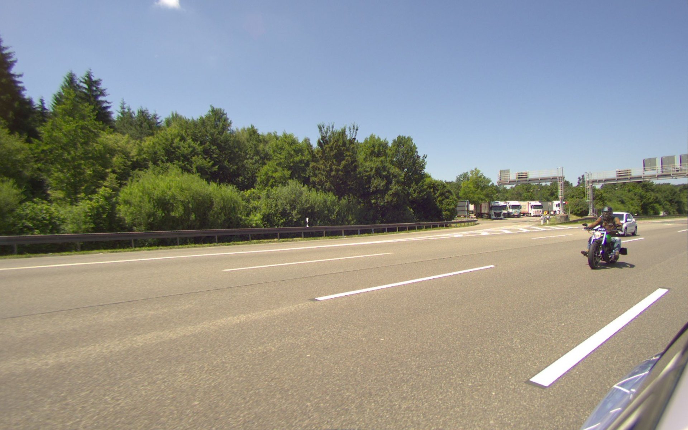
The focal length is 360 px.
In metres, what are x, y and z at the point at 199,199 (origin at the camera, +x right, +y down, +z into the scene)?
(-8.97, -0.70, 22.85)

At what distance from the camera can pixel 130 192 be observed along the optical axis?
21649 mm

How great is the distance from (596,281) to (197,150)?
3749 centimetres

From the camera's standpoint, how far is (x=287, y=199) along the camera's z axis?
29.2m

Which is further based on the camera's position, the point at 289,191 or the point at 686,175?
the point at 686,175

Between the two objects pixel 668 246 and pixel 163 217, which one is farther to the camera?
pixel 163 217

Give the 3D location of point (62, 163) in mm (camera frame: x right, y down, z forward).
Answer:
(-16577, -2724, 21255)

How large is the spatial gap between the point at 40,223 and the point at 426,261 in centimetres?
1948

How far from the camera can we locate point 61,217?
62.7 feet

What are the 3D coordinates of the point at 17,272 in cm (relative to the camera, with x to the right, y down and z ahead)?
(-767, 142, 846)

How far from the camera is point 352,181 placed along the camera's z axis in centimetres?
3911

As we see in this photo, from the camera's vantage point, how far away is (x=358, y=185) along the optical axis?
1505 inches

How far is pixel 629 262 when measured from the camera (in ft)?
34.6

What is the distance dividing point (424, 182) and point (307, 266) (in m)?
40.0

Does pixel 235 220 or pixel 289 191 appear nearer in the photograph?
pixel 235 220

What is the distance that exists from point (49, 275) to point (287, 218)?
20568 mm

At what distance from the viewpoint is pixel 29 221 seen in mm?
17960

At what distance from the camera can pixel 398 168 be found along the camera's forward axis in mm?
45811

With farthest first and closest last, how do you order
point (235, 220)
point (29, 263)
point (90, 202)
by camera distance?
1. point (235, 220)
2. point (90, 202)
3. point (29, 263)

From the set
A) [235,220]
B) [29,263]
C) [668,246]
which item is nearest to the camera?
[29,263]

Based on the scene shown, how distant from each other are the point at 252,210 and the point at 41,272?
63.5 feet

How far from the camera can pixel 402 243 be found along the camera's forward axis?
53.8ft

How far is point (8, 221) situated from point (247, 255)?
1507cm
